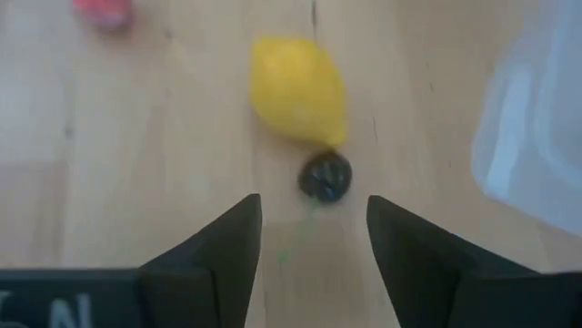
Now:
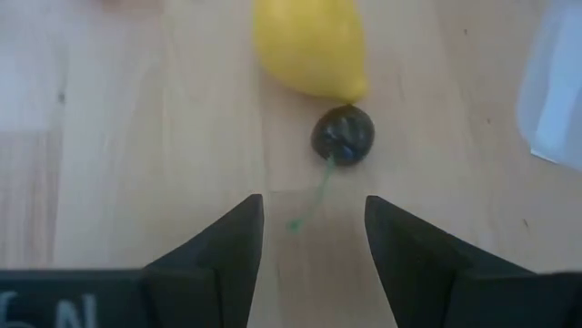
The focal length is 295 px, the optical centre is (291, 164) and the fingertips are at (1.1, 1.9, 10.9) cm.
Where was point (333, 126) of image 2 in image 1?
[317, 169]
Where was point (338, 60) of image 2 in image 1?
[322, 116]
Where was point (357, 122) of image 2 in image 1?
[338, 167]
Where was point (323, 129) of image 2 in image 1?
[309, 172]
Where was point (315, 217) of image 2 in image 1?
[303, 245]
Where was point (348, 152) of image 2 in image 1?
[330, 192]
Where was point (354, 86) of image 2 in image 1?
[335, 134]
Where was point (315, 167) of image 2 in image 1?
[301, 202]
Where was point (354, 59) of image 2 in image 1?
[335, 114]
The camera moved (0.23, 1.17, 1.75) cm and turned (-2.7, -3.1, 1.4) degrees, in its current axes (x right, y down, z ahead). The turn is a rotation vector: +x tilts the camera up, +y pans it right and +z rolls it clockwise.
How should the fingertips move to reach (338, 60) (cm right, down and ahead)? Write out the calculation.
Match in image 1: (322, 116)
Lens distortion: small
Corrected for the turn = (322, 116) rotated by (2.7, 3.1, -1.4) degrees = (337, 100)
Disparity in y = 100 - 60 = 40 px
Pixels from centre = 100 - 164 = -64 px
Depth = (focal length * move down - pixels from centre * move ahead) / disparity = (295 * 1.17 - (-64) * 1.75) / 40 = (345.15 - (-112)) / 40 = 457.15 / 40 = 11.4 cm
Right of the camera = (x - centre x) * depth / focal length = (338 - 291) * 11.4 / 295 = 1.8 cm
Down from the camera = (y - centre y) * depth / focal length = (60 - 164) * 11.4 / 295 = -4.0 cm
Offset = (right, down, depth) - fingertips = (1.8, -4.0, 11.4) - (1.1, 1.9, 10.9) = (0.7, -5.9, 0.5) cm
Between the fingers? no
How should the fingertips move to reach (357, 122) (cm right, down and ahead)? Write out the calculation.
Match in image 1: (338, 167)
Lens distortion: small
Corrected for the turn = (338, 167) rotated by (2.7, 3.1, -1.4) degrees = (354, 152)
Disparity in y = 152 - 122 = 30 px
Pixels from centre = 152 - 164 = -12 px
Depth = (focal length * move down - pixels from centre * move ahead) / disparity = (295 * 1.17 - (-12) * 1.75) / 30 = (345.15 - (-21)) / 30 = 366.15 / 30 = 12.2 cm
Right of the camera = (x - centre x) * depth / focal length = (357 - 291) * 12.2 / 295 = 2.7 cm
Down from the camera = (y - centre y) * depth / focal length = (122 - 164) * 12.2 / 295 = -1.7 cm
Offset = (right, down, depth) - fingertips = (2.7, -1.7, 12.2) - (1.1, 1.9, 10.9) = (1.6, -3.6, 1.3) cm
Between the fingers? no
